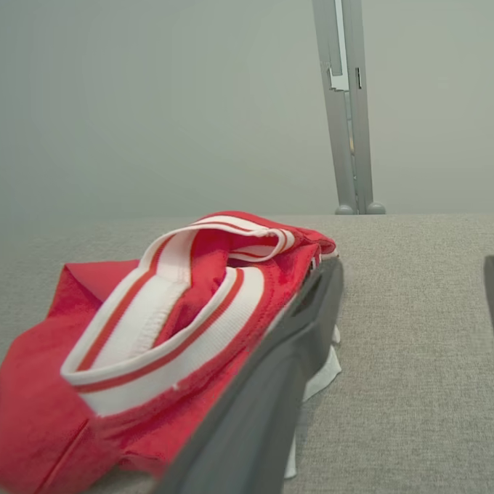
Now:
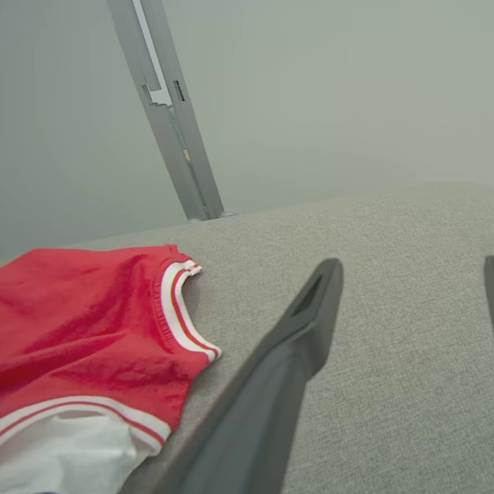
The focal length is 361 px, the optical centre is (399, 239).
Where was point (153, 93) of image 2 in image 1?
[334, 78]
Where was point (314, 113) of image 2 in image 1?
[483, 114]
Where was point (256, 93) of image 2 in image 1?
[430, 88]
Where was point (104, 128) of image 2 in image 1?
[286, 108]
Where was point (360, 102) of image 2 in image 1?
out of view
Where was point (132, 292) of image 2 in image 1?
hidden
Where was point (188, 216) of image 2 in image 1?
[340, 202]
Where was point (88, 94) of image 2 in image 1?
[278, 74]
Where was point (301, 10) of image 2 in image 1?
out of view
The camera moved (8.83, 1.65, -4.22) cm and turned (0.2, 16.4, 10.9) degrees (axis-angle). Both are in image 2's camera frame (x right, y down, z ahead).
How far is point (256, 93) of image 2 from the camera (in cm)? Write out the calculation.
In image 1: (430, 88)
Lens distortion: small
Without the rotation = (430, 88) rotated by (-0.2, -16.4, -10.9) degrees = (296, 92)
Shift in x = 296 - 256 = 40 px
Pixels from centre = 296 - 399 = -103 px
Depth = (focal length * move right - pixels from centre * move ahead) / shift = (361 * 8.83 - (-103) * (-4.22)) / 40 = (3187.63 - 434.66) / 40 = 2752.97 / 40 = 68.8 cm
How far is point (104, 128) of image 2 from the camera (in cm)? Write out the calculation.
In image 1: (286, 108)
Lens distortion: too large to triangulate
Depth ~ 61.5 cm
